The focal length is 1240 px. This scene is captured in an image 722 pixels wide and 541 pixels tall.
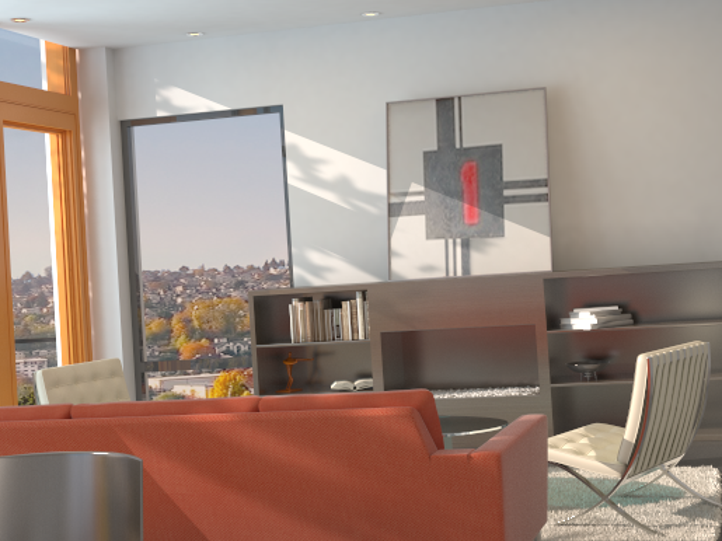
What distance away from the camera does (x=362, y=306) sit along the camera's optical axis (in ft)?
29.0

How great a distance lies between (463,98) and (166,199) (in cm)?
259

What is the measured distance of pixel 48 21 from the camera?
8.86 meters

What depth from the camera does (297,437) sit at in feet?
14.7

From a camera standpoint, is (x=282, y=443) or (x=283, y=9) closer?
(x=282, y=443)

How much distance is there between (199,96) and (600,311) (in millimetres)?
3650

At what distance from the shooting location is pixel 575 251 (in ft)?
29.4

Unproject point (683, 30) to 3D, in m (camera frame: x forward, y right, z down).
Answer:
(8.69, 2.30, -1.72)

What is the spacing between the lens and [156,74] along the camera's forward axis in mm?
9953

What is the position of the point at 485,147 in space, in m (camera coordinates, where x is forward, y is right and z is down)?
(8.94, 0.90, -0.89)

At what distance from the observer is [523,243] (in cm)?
875

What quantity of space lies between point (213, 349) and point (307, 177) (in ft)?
5.16

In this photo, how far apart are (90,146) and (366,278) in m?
2.48

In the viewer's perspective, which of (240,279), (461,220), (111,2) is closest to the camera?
(111,2)

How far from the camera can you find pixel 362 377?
9.33 metres

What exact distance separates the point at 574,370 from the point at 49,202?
13.8 ft

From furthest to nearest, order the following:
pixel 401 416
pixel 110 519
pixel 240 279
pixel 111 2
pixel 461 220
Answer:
pixel 240 279
pixel 461 220
pixel 111 2
pixel 401 416
pixel 110 519

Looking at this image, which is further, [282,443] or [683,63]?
[683,63]

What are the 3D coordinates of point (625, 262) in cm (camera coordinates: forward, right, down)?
(886, 191, -5)

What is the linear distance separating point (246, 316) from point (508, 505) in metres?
5.67

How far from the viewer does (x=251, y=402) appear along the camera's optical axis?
4.60 meters

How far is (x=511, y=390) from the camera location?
846cm
